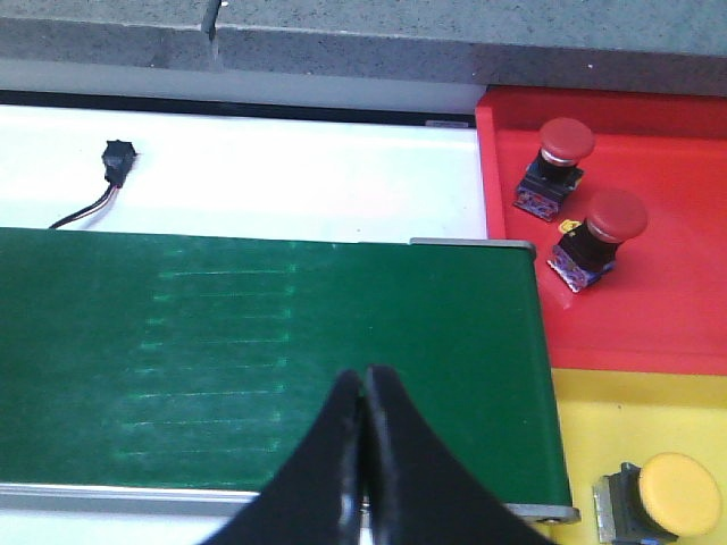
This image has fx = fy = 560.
**Would the part of the yellow tray @ (619, 417) be in the half of this photo touching the neighbouring image if the neighbour went on the left?
(A) yes
(B) no**
(B)

**Are both of these false from the camera's view: 'the red button @ (566, 139) is right of the gripper' and 'the gripper is left of the red button @ (566, 139)'?
(A) no
(B) yes**
(A)

**Which half of the photo could be discarded by mistake without losing the red tray @ (654, 315), right or left?
(A) left
(B) right**
(A)

